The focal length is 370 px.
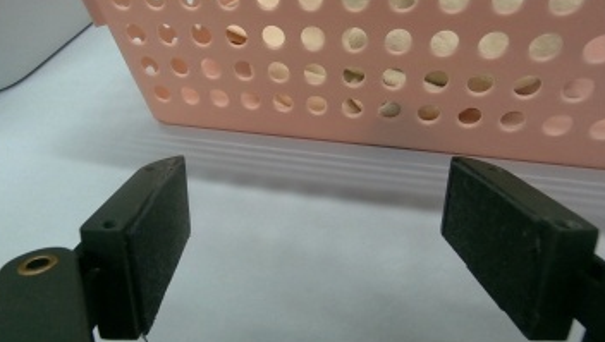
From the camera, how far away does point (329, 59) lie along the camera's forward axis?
13.8 centimetres

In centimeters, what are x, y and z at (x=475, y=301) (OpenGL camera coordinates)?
(5.4, -4.1, -12.0)

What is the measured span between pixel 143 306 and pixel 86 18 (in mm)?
287

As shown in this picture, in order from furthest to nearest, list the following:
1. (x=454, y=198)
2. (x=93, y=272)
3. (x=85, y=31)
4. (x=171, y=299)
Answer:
(x=85, y=31), (x=171, y=299), (x=454, y=198), (x=93, y=272)

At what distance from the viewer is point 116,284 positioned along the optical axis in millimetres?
66

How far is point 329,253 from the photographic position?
0.135 metres

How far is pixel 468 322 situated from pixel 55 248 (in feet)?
0.367

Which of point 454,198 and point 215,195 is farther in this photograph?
point 215,195

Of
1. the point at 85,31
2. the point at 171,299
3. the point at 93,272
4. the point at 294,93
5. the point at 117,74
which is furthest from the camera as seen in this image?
the point at 85,31

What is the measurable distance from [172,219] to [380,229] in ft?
0.264

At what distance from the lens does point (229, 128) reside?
0.180 metres

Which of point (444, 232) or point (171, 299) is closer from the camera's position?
point (444, 232)

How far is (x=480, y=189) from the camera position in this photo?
0.281ft

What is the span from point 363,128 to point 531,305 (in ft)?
0.329

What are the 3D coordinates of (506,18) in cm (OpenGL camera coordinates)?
(6.1, 4.6, -11.3)

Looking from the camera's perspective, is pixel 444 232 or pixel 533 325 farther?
pixel 444 232

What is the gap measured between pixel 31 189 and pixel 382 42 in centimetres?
16.6

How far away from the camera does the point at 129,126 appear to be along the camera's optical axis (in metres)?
0.193

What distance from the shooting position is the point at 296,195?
0.505 feet

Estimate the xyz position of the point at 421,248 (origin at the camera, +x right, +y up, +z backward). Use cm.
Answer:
(4.2, -2.7, -13.4)

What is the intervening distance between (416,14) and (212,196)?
4.06 inches

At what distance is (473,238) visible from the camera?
8.9 cm

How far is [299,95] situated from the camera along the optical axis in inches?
6.06
